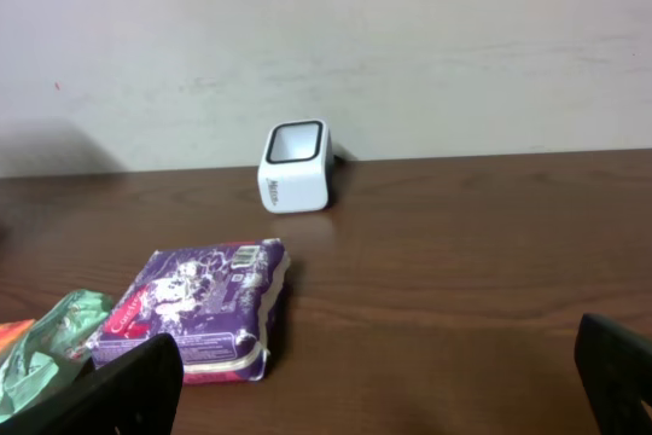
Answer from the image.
Would the purple pack survive a crop that discards the left half of the image?
Answer: no
If you average the pixel positions of the purple pack and the teal packet at <41, 366>, is the result to the right or left of the purple pack?
Answer: left
